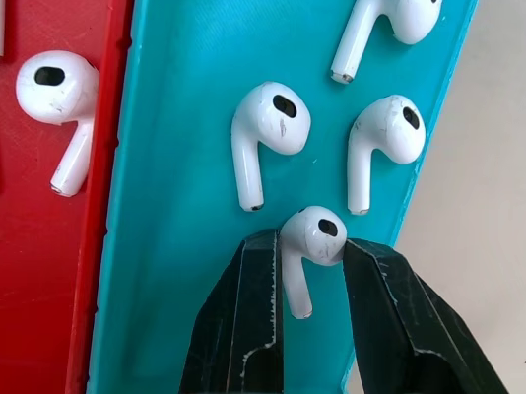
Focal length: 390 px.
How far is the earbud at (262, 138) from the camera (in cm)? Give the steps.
Physical size: about 2.3 cm
Edge pixels: (236, 176), (294, 92)
Size in pixels = sqrt((294 - 236)^2 + (176 - 92)^2) = 102 px
Distance from the camera = focal length * physical size / size in pixels = 390 * 2.3 / 102 = 8.8 cm
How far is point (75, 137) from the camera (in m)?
0.082
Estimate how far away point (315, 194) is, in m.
0.101
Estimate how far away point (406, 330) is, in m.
0.063
